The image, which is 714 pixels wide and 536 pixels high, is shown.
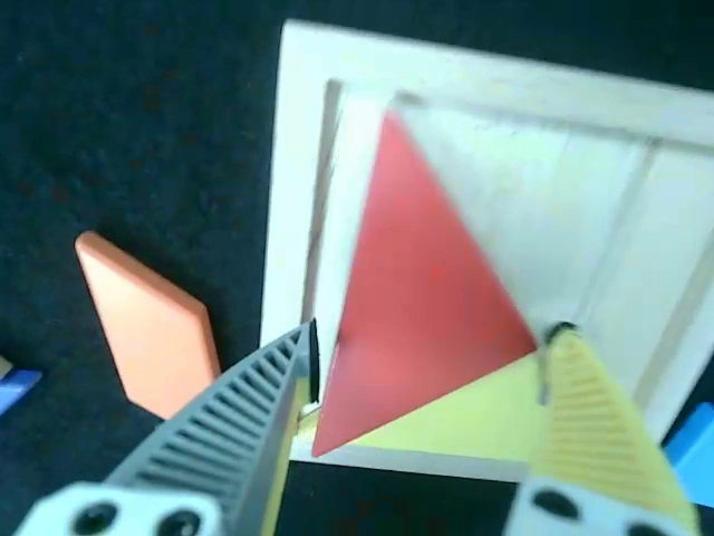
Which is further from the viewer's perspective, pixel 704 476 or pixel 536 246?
pixel 704 476

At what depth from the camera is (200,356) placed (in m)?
0.14

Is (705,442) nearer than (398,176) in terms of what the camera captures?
No

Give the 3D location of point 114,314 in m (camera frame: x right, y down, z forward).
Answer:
(-0.059, 0.013, 0.131)

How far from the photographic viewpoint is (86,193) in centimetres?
12.2

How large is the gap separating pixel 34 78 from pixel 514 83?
0.339ft

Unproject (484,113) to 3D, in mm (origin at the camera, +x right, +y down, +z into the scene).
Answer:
(31, -33, 113)

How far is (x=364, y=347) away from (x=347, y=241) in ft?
0.09

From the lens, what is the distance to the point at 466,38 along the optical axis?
0.11 meters

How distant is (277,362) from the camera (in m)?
0.11

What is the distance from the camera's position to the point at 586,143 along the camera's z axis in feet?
0.38

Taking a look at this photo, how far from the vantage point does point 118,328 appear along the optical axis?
0.13 meters

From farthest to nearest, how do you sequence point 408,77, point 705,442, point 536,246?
point 705,442, point 536,246, point 408,77

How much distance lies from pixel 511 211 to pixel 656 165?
34 millimetres

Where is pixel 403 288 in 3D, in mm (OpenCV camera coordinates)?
(14, 7, 124)

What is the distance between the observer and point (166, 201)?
123mm

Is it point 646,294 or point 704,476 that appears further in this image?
point 704,476

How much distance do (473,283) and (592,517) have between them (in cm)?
6.2

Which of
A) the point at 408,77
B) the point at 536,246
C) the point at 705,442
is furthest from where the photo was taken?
the point at 705,442

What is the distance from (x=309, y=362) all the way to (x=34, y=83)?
86 millimetres

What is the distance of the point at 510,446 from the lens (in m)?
0.15

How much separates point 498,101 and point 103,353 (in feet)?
0.40

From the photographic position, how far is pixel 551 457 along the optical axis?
88 millimetres
